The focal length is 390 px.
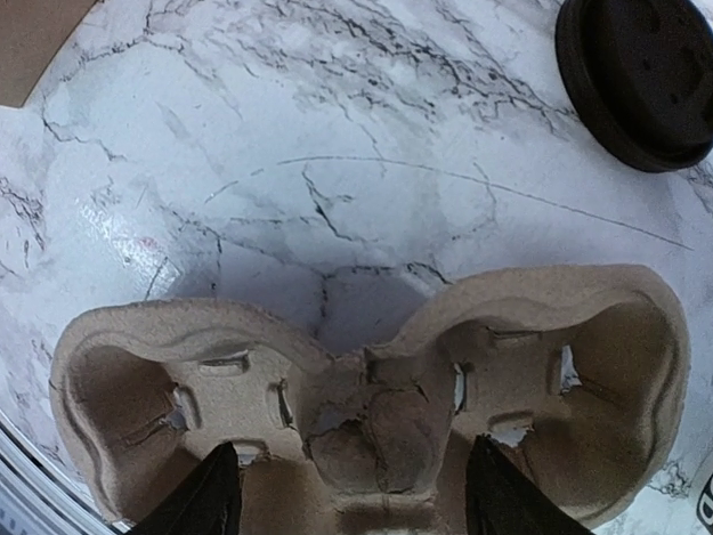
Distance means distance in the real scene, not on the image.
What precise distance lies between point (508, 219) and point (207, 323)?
0.349 ft

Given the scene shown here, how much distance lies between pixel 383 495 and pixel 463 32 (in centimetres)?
16.0

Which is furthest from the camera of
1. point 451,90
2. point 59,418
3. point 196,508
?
point 451,90

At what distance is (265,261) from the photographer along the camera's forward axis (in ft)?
0.447

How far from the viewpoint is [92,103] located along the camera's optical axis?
126mm

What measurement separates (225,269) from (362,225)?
5.1cm

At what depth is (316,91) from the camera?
128 millimetres

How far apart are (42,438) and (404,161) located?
0.221 meters

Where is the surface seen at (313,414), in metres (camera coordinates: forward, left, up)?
(0.103, 0.012, -0.041)

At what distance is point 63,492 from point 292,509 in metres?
0.153

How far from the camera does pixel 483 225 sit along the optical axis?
0.135 metres

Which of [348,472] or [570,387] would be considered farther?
[570,387]

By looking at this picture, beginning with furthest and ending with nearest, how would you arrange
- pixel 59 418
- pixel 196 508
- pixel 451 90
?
1. pixel 451 90
2. pixel 59 418
3. pixel 196 508

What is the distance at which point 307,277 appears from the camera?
137 mm

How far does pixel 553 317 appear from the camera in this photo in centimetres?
9.5

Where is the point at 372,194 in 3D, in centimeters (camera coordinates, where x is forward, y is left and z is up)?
(13.4, -0.6, 2.5)

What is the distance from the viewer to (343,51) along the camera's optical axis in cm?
12.6

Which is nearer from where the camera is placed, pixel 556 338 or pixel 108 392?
pixel 108 392

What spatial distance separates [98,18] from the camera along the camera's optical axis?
121mm

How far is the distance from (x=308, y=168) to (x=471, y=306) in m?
0.074

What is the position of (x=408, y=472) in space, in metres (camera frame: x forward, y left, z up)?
(0.097, -0.015, -0.056)

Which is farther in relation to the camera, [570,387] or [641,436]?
[570,387]

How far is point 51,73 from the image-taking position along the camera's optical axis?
0.404ft
